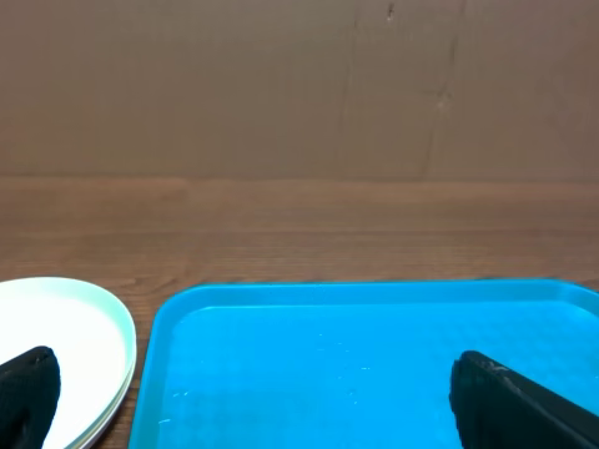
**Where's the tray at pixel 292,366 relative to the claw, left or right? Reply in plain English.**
The tray at pixel 292,366 is positioned to the gripper's right.

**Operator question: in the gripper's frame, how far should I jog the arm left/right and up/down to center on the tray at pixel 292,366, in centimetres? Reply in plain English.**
Aligning the claw with the tray at pixel 292,366 in the gripper frame takes 2.8 centimetres right and 15.6 centimetres down.

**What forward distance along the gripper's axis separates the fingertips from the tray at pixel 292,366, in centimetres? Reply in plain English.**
Along where the gripper points, the separation between its tips and the tray at pixel 292,366 is 15.6 centimetres.

